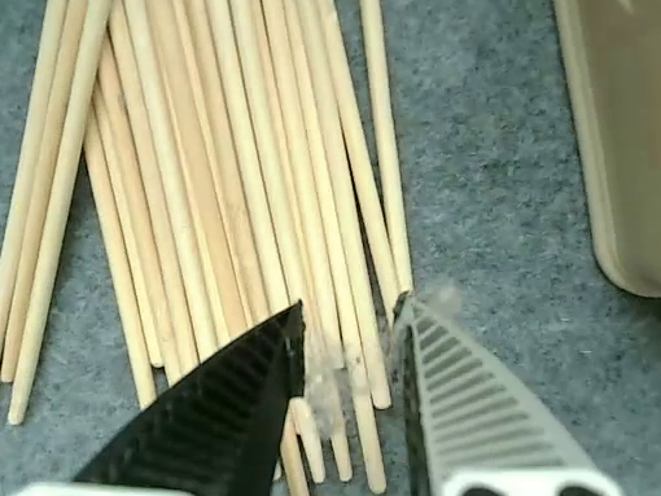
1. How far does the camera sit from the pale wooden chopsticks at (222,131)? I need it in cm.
15.6 centimeters
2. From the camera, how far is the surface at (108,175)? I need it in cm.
16.4 centimeters
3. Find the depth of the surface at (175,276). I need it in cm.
16.3 centimeters
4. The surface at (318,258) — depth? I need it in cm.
16.2 centimeters
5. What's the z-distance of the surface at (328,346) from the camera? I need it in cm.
16.8 centimeters
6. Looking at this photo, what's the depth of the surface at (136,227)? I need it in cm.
16.2 centimeters
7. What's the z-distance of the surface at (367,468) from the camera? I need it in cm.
17.6 centimeters
